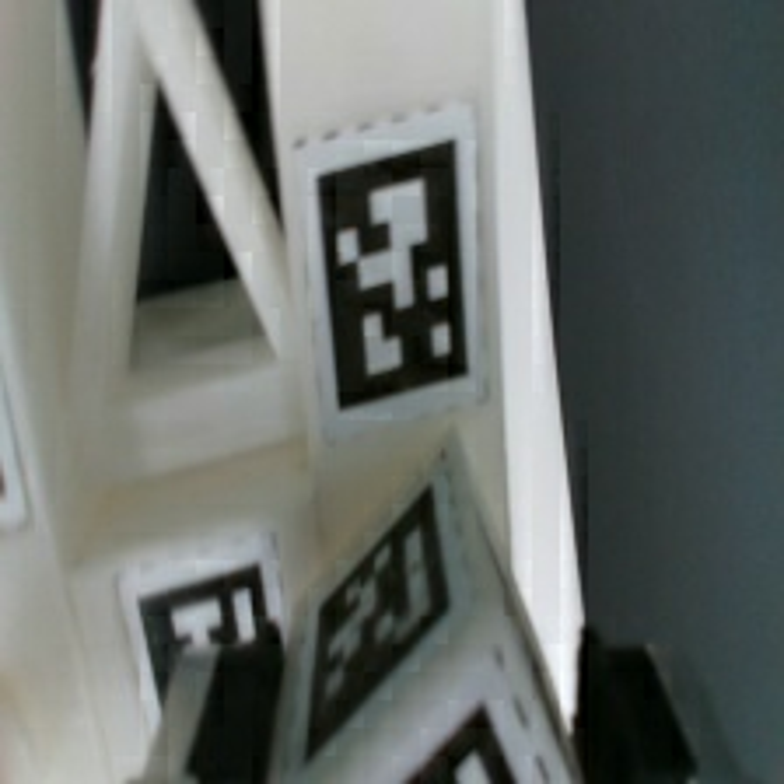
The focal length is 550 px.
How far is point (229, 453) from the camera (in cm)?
9.5
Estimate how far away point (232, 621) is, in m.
0.092
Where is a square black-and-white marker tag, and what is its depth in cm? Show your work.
Position in the image: (390, 208)
Edge pixels: (308, 276), (472, 263)
Size in pixels = √((472 − 308)² + (276 − 263)²) = 165 px
True size ≈ 2.4 cm
Distance = focal length × true size ÷ size in pixels = 550 × 2.4 ÷ 165 = 8.0 cm
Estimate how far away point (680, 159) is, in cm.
17.9
